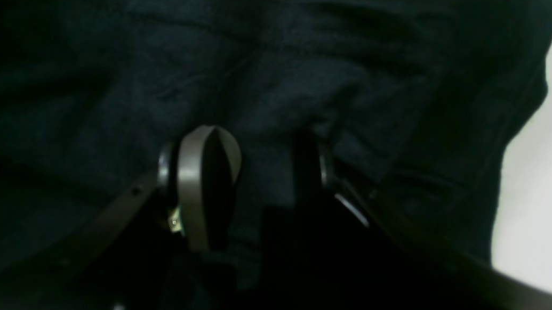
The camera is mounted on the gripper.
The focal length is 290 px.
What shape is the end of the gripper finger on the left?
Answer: Rounded
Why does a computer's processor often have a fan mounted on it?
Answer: The fan carries heat away so the processor doesn't overheat.
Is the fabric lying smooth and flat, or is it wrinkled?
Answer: The fabric is wrinkled, with creases and folds running across it.
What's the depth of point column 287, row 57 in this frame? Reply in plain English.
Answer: The camera is 0.121 meters from point column 287, row 57.
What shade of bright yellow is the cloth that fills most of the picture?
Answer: It's not yellow; it's very dark, nearly black.
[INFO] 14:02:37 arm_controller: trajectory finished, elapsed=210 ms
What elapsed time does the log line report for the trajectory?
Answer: 210 ms
